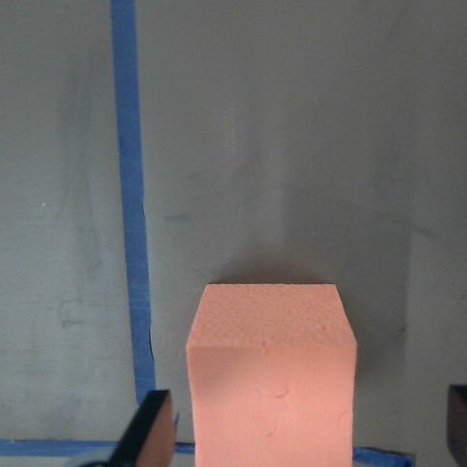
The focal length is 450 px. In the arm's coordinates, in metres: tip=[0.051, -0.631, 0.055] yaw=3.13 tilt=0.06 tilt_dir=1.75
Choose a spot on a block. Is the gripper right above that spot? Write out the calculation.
Block: pixel (272, 375)
Where the gripper would land: (307, 397)
Offset right in the picture: about -0.012 m
Offset up in the picture: about 0.012 m
Picture right, in the arm's axes = (cos(yaw), sin(yaw)) = (cos(3.13), sin(3.13)) = (-1.000, 0.012)
Picture up, in the arm's axes = (-sin(yaw), cos(yaw)) = (-0.012, -1.000)
Move = offset right * picture right + offset up * picture up = -0.012 * (-1.000, 0.012) + 0.012 * (-0.012, -1.000) = (0.012, -0.012) m
Goal = tip + move = (0.051, -0.631) + (0.012, -0.012) = (0.063, -0.643) m
Length of the move = sqrt(0.012^2 + (-0.012)^2) = 0.017 m
Lined up (within 0.02 m)? 0.017 < 0.02, so yes
